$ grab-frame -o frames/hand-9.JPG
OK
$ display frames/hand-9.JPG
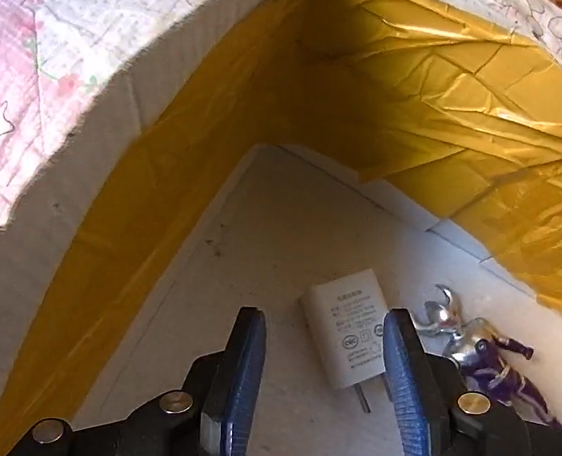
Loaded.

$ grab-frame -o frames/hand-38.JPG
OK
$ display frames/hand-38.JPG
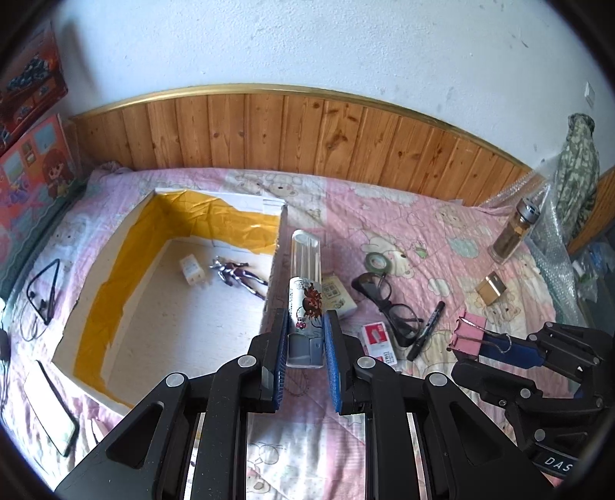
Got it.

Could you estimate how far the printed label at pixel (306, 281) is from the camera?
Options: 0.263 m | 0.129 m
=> 0.129 m
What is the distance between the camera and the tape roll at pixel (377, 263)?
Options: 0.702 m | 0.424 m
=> 0.424 m
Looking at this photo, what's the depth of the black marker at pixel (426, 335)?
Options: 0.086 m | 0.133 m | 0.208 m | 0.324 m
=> 0.324 m
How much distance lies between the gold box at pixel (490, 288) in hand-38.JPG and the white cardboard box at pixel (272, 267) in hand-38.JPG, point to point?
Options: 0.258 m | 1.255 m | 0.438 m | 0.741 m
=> 0.438 m
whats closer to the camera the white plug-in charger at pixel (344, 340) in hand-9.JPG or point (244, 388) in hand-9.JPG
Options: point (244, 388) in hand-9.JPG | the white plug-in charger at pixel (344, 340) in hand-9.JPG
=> point (244, 388) in hand-9.JPG
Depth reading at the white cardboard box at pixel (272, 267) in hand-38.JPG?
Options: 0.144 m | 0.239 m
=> 0.239 m
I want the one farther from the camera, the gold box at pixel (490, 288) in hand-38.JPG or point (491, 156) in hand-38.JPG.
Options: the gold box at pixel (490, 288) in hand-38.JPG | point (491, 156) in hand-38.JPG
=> point (491, 156) in hand-38.JPG
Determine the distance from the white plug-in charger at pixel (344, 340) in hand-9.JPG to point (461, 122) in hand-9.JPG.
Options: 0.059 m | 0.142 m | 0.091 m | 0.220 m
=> 0.091 m
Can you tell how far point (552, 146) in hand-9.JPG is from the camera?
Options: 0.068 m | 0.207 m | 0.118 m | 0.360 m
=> 0.118 m
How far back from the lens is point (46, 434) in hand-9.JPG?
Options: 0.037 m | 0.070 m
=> 0.070 m
